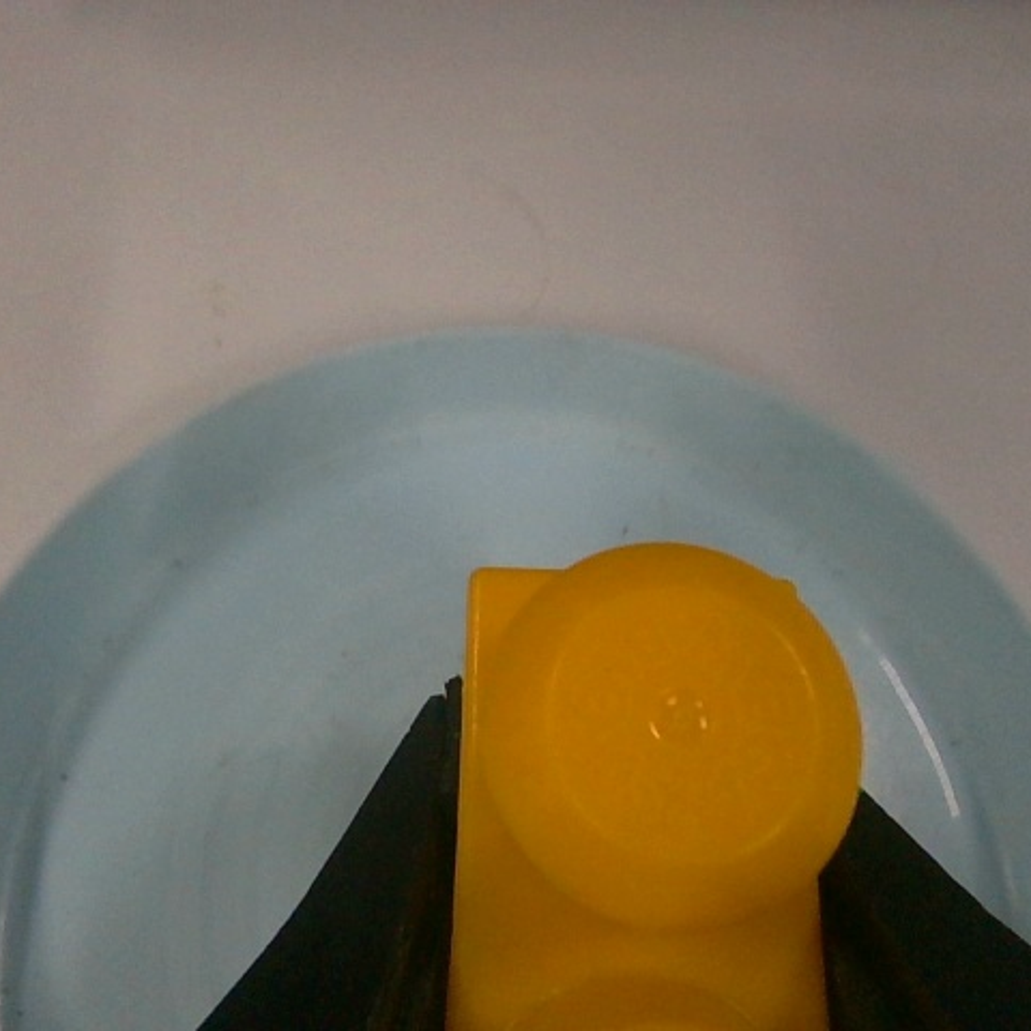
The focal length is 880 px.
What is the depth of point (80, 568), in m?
0.141
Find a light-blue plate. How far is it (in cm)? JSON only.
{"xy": [155, 739], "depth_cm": 14.0}
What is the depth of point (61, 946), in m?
0.128
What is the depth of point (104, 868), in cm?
13.3
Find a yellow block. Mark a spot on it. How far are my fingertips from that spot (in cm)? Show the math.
Where the fingertips would meet: pixel (591, 736), depth ≈ 10.0 cm
Yellow block: pixel (660, 789), depth ≈ 6.4 cm
Forward = object depth − fingertip depth = 6.4 − 10.0 = -3.6 cm
Right of the fingertips ≈ 0.2 cm
Down from the fingertips ≈ -0.4 cm
Total distance = √(forward² + right² + down²) = √((-3.6)² + 0.2² + (-0.4)²) = 3.6 cm
